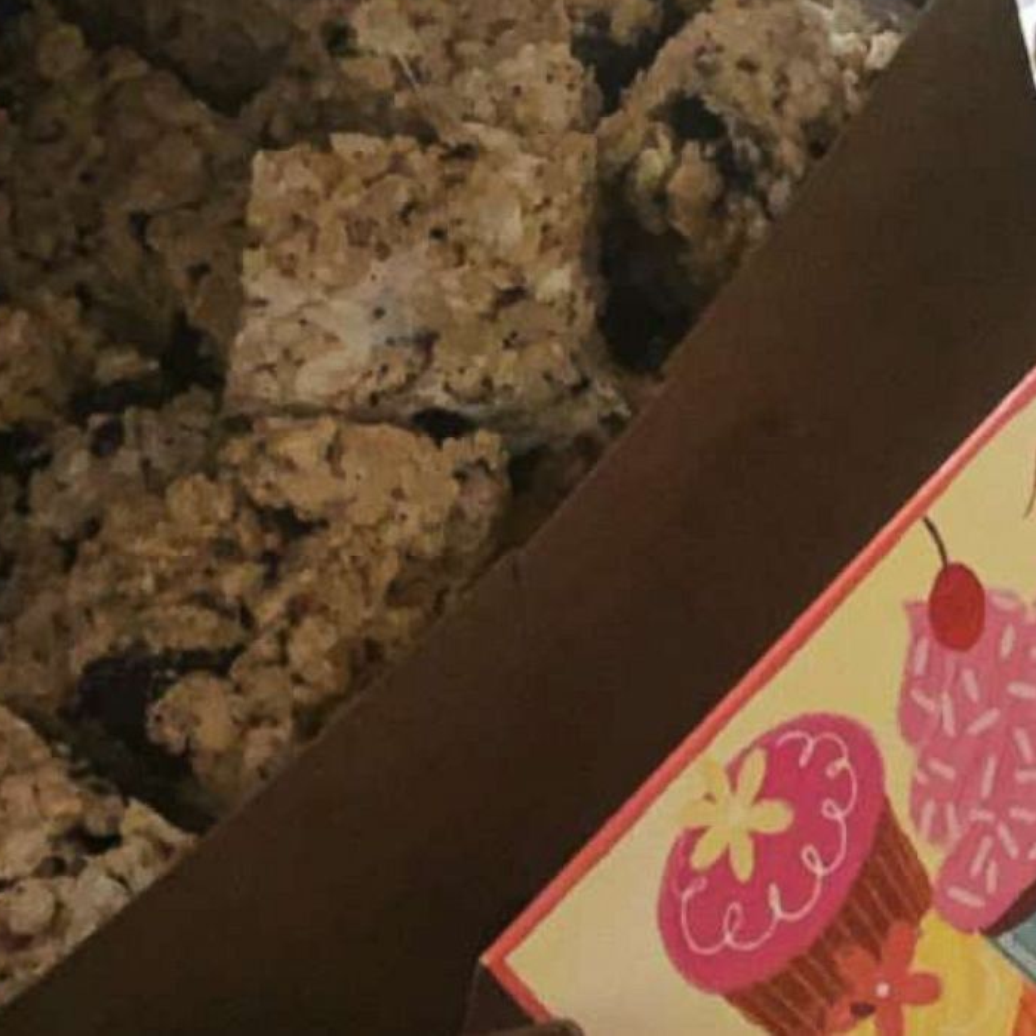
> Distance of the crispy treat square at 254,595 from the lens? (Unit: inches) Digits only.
18.6
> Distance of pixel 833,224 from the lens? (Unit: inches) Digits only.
19.7
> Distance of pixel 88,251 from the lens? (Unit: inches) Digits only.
20.6
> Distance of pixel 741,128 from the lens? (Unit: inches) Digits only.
20.3
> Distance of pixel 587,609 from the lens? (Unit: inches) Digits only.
18.7
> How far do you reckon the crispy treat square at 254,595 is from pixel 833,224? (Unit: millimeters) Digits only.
98
